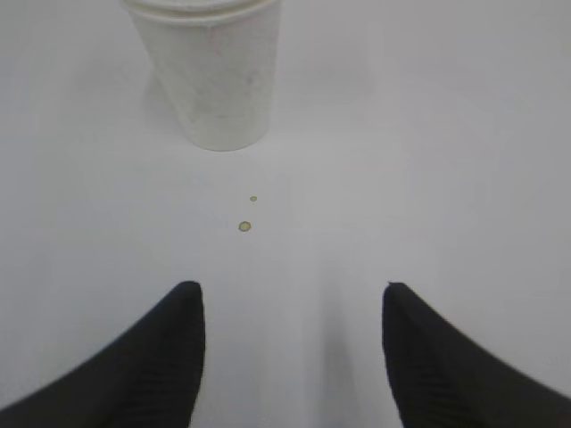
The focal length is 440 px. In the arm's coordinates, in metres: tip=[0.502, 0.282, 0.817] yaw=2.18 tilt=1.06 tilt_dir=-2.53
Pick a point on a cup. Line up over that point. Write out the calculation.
Cup: at (214, 71)
Spot straight below the gripper: (293, 387)
Gap right in the picture: about -0.037 m
Gap up in the picture: about 0.121 m
Picture right, in the arm's axes = (cos(yaw), sin(yaw)) = (cos(2.18), sin(2.18)) = (-0.572, 0.820)
Picture up, in the arm's axes = (-sin(yaw), cos(yaw)) = (-0.820, -0.572)
Move = gap right * picture right + gap up * picture up = -0.037 * (-0.572, 0.820) + 0.121 * (-0.820, -0.572) = (-0.078, -0.100) m
New position = tip + move = (0.502, 0.282) + (-0.078, -0.100) = (0.424, 0.182) m
Distance to move = sqrt((-0.078)^2 + (-0.100)^2) = 0.127 m
Lined up before the move (within 0.02 m)? 0.127 >= 0.02, so no
